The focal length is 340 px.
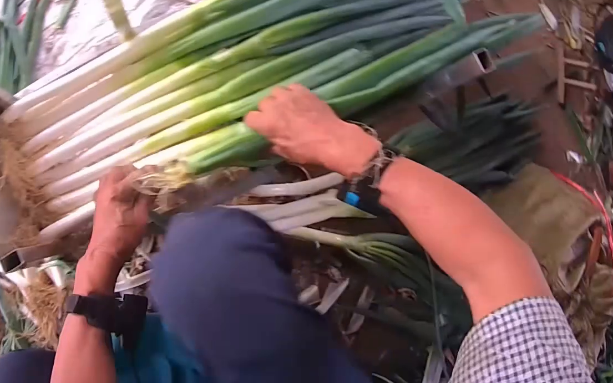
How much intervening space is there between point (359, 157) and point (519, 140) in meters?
0.841

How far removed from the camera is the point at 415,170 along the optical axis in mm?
337

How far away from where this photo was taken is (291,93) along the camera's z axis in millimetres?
428

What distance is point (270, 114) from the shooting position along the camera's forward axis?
41.6 centimetres

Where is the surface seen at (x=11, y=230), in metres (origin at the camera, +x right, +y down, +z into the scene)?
(-0.395, 0.059, 0.332)

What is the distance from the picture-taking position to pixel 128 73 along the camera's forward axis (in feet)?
1.562

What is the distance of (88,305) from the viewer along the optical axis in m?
0.291

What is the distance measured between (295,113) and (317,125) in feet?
0.106

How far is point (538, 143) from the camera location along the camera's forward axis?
960 mm

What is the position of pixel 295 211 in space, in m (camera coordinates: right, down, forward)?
(-0.020, 0.038, 0.645)

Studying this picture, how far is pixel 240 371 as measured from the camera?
0.922ft

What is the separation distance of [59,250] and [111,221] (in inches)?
6.67

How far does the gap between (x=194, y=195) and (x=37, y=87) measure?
1.169 feet

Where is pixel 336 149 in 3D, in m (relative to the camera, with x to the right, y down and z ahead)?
(0.034, -0.046, 0.375)

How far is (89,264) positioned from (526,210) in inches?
34.75

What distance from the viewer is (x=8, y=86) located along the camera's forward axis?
1.813 feet

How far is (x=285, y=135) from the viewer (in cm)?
40.1
